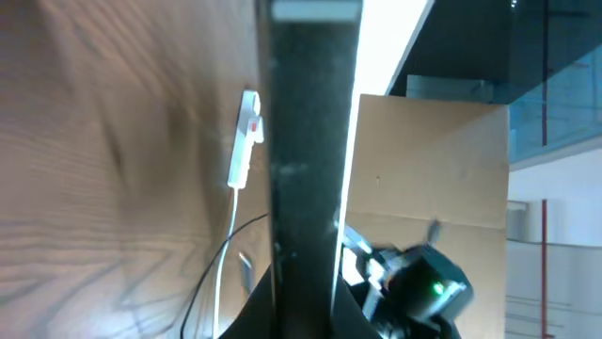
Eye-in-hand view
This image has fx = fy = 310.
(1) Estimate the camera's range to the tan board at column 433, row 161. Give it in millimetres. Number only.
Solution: 997
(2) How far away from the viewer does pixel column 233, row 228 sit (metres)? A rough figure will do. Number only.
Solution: 0.70
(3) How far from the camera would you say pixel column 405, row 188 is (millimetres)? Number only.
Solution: 994
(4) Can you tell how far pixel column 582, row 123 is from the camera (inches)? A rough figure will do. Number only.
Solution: 108
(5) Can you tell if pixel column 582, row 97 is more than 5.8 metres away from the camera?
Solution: No
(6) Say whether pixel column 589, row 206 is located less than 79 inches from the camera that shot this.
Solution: No
